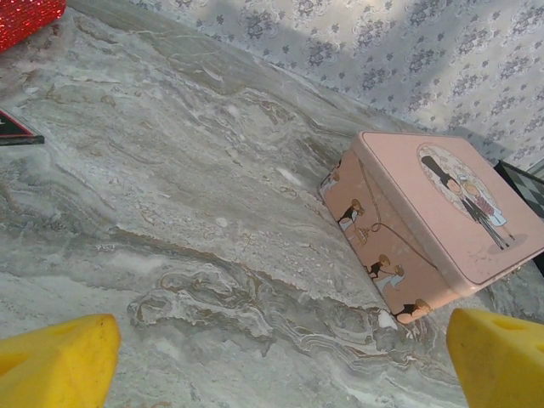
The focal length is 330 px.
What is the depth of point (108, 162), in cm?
28.1
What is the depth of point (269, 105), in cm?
45.5
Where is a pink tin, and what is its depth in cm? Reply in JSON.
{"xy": [435, 227], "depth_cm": 29.0}
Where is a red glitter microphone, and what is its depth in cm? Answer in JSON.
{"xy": [23, 17], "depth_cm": 29.9}
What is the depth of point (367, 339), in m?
0.290
